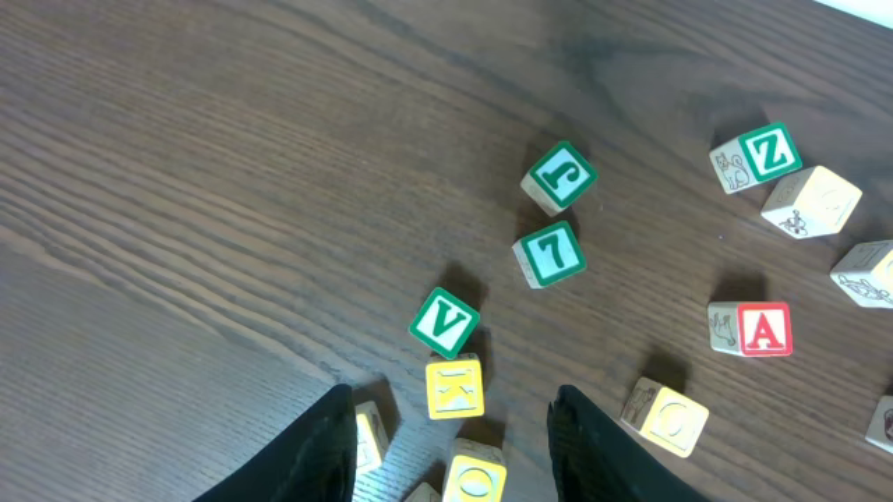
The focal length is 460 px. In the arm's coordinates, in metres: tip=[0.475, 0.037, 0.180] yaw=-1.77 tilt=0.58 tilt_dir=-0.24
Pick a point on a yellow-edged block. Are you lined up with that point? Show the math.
Yellow-edged block: at (454, 378)
Going straight down, the gripper lands at: (440, 347)
Gap right in the picture: about 0.007 m
Gap up in the picture: about -0.017 m
Picture right, in the arm's axes = (cos(yaw), sin(yaw)) = (cos(-1.77), sin(-1.77)) = (-0.198, -0.980)
Picture up, in the arm's axes = (-sin(yaw), cos(yaw)) = (0.980, -0.198)
Move = gap right * picture right + gap up * picture up = 0.007 * (-0.198, -0.980) + (-0.017) * (0.980, -0.198) = (-0.018, -0.003) m
Goal = tip + move = (0.475, 0.037) + (-0.018, -0.003) = (0.457, 0.034) m
Length of the move = sqrt((-0.018)^2 + (-0.003)^2) = 0.018 m
Lined up (within 0.02 m)? 0.018 < 0.02, so yes
